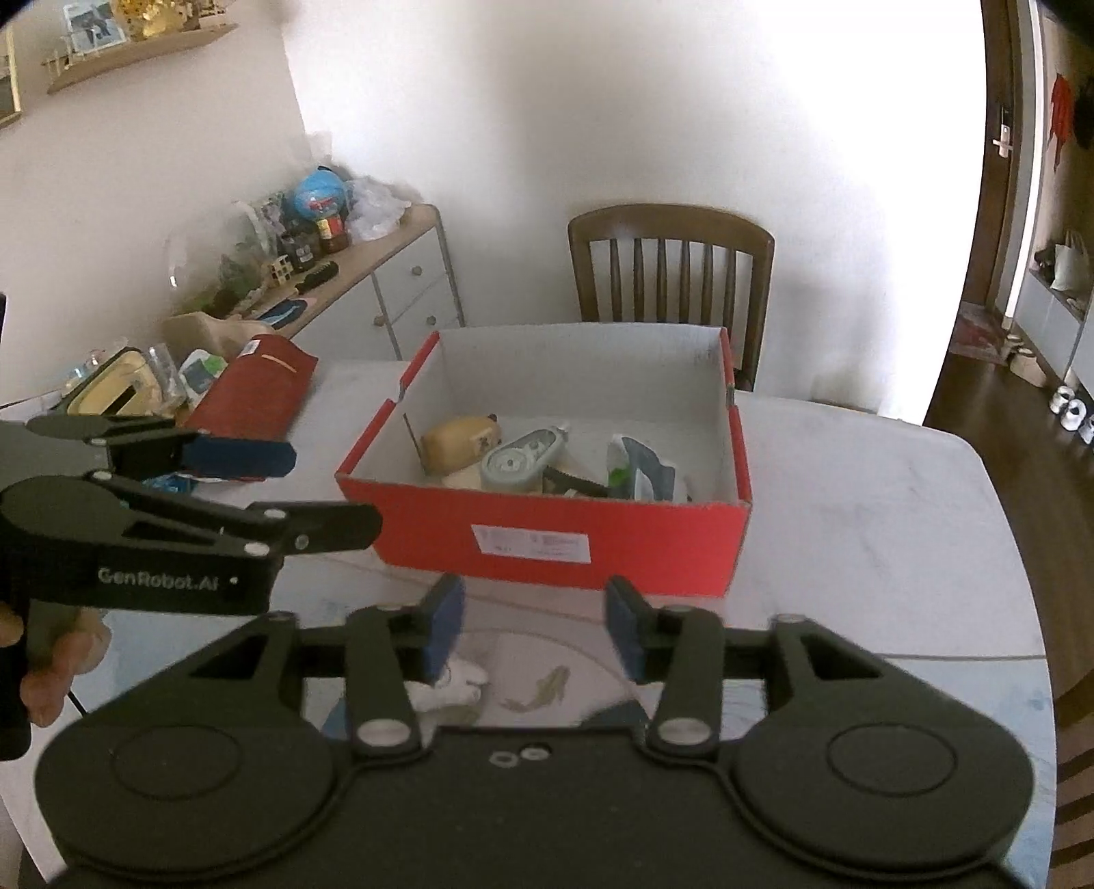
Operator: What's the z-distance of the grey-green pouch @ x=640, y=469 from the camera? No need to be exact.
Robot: 358 mm
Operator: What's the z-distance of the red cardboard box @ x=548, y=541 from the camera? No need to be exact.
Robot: 333 mm
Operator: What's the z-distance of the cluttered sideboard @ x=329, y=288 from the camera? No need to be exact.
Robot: 881 mm
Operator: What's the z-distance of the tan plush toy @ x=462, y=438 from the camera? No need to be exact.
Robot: 450 mm
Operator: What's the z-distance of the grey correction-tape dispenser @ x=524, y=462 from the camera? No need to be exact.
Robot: 419 mm
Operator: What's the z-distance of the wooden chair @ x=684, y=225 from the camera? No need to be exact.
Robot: 956 mm
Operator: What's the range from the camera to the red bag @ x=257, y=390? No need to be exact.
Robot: 583 mm
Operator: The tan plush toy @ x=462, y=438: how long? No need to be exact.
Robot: 79 mm
